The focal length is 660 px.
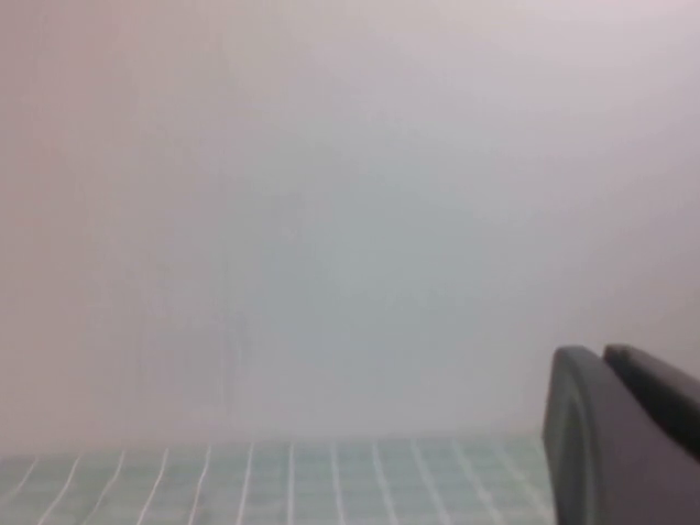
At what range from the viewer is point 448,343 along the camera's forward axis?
0.66 metres

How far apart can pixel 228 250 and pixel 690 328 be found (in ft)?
1.53

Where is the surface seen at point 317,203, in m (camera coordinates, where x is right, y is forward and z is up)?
(-0.030, 0.623, 0.056)

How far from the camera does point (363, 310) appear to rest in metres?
0.65

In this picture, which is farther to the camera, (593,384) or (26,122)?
(26,122)

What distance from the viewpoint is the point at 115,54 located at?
1.904 feet

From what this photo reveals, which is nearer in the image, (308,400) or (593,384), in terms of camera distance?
(593,384)

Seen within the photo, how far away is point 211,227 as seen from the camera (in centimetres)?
62.0

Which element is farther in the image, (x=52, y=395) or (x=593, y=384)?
(x=52, y=395)

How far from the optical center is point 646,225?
654mm

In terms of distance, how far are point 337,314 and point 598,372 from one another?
0.55 meters

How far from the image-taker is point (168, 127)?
596 mm

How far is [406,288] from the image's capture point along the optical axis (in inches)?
25.42

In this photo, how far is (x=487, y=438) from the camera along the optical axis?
67.7 cm

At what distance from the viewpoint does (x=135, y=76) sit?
585 mm

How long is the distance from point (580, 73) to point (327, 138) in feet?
0.78

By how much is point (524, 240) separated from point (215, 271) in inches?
11.74

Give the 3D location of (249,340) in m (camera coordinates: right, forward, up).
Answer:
(-0.098, 0.644, -0.076)

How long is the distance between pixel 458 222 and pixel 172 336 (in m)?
0.29

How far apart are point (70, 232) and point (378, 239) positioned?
28.3cm

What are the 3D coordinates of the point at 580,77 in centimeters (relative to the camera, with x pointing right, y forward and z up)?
(21.1, 61.9, 17.0)
